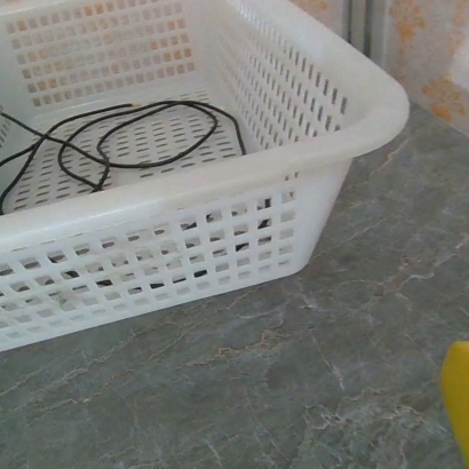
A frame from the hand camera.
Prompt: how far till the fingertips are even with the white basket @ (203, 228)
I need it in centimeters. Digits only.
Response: 8.3

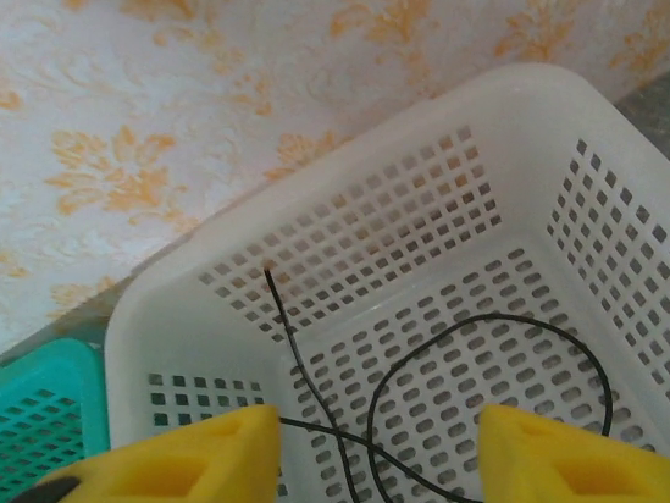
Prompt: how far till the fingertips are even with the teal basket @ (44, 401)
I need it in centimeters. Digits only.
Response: 13.3

